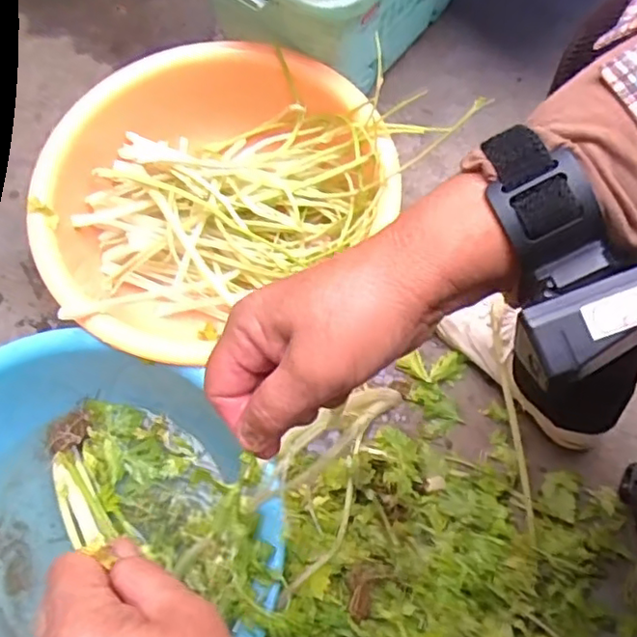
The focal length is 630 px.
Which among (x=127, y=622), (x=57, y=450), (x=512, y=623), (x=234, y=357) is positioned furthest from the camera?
(x=57, y=450)

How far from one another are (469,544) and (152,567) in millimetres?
414

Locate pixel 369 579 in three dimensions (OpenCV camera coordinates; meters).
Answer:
(0.048, 0.245, 0.588)

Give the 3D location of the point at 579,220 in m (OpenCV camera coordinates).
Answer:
(0.103, -0.039, 0.247)

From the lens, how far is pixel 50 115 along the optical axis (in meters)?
0.841

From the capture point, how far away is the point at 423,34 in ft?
2.788

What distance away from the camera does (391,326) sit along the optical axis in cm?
25.8

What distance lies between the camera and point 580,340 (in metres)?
0.251

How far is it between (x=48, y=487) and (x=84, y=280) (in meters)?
0.225

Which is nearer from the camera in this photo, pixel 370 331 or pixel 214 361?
pixel 370 331

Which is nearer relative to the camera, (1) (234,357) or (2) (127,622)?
(2) (127,622)

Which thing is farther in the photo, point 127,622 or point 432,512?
point 432,512

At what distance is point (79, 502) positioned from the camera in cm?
62.5

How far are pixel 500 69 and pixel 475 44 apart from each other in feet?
0.153

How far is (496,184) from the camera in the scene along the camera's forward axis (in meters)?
0.257

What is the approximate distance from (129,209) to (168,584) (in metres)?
0.536

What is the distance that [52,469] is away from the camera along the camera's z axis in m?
0.649

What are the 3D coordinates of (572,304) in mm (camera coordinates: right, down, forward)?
(104, -6, 255)

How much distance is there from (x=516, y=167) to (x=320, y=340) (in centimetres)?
10.6

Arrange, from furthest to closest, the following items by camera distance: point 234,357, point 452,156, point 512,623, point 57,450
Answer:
point 452,156 > point 57,450 > point 512,623 > point 234,357

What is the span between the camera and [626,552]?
62.9cm

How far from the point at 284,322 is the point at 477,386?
18.76 inches

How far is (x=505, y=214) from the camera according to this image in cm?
25.4
